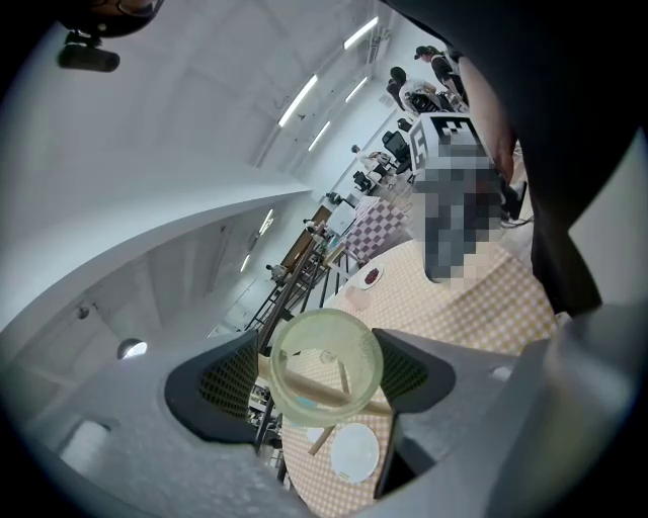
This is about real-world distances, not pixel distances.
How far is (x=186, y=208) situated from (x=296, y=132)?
15.540 feet

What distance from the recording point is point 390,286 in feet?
1.83

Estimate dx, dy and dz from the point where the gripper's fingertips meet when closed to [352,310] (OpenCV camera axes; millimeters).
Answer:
(149, 199, 571)

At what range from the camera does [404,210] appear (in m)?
2.65

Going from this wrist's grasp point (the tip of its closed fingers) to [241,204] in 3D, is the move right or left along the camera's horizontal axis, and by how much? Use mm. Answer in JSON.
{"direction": "left", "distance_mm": 1132}

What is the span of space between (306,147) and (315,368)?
21.597 feet

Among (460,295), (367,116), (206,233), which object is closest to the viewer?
(460,295)

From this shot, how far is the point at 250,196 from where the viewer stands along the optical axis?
227.6 cm

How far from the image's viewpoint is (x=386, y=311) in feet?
1.62

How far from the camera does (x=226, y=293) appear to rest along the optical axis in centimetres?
579.1

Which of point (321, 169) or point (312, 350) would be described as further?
point (321, 169)

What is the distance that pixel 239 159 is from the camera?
3154mm

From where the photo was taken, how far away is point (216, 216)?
63.64 inches

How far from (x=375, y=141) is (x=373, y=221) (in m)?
5.49

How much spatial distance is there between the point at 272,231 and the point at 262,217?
747 millimetres

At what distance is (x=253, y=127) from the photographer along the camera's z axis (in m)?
2.76

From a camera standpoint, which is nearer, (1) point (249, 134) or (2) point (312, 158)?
(1) point (249, 134)

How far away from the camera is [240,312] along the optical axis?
5.79 meters

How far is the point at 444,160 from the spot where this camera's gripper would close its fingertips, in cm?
18.6

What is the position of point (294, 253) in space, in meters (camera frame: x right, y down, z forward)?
(-0.978, -0.102, 5.927)

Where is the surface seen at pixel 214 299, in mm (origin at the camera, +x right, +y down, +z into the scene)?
(-4517, 1900, 5728)

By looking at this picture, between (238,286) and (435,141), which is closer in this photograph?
(435,141)

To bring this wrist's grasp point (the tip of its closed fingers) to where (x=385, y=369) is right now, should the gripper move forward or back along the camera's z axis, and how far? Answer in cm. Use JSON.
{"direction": "back", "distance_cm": 4.0}

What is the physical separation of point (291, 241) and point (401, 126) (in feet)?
17.11

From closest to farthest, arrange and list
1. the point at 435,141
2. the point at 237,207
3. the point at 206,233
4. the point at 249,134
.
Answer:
the point at 435,141 < the point at 237,207 < the point at 249,134 < the point at 206,233

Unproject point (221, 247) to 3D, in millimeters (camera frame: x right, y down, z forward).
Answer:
(-3523, -312, 4981)

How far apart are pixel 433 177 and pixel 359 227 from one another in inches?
60.68
